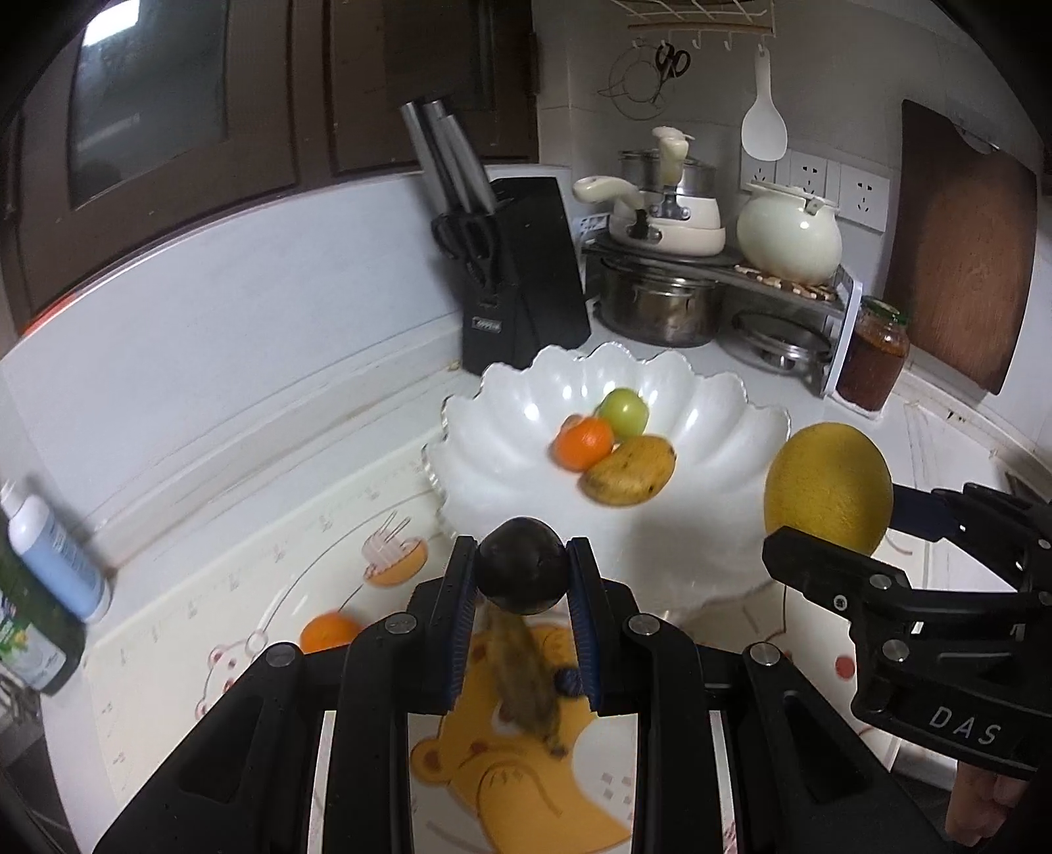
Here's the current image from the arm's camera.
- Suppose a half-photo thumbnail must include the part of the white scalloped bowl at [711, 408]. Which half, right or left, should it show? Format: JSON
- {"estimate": "right"}
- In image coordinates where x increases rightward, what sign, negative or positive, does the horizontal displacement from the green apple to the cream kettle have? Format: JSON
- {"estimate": "positive"}
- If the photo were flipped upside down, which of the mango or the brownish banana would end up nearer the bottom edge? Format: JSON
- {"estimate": "the mango"}
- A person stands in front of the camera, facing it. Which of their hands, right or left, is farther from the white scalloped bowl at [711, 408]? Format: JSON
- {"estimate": "right"}
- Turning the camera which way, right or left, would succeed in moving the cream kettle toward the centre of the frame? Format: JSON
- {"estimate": "right"}
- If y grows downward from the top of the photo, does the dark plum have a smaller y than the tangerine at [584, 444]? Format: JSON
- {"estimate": "no"}
